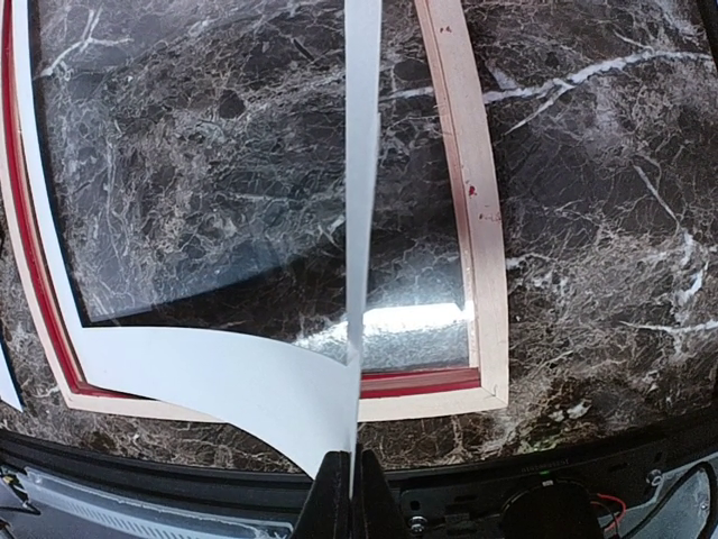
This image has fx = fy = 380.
- which one is more distant the point at 189,110 or the point at 204,490
- The point at 204,490.
- How far is the point at 138,314 beyond the point at 477,265 as seen from the camera?
- Approx. 6.4 cm.
- Could you figure out which of the point at 245,454 and the point at 601,149 is farther away?
- The point at 245,454.
- depth of the point at 283,49
- Approx. 17.8 cm.
- Could you tell me how far apart the point at 245,454 and the point at 601,149 really are?
- Approx. 29.7 cm.
